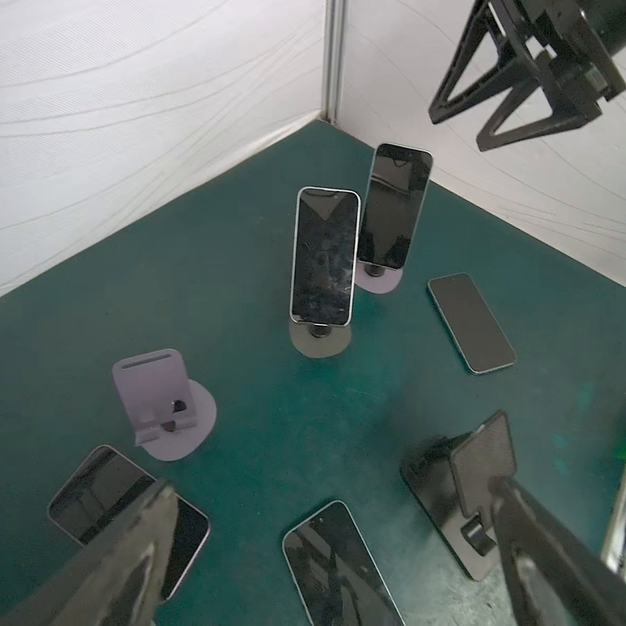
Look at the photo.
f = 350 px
alignment move for the phone near (333, 568)?
(A) right by 0.001 m / down by 0.269 m
(B) right by 0.001 m / up by 0.269 m
(A)
How far away along the pointing direction is the phone near (333, 568) from the gripper fingertips?
(A) 0.125 m
(B) 0.236 m
(A)
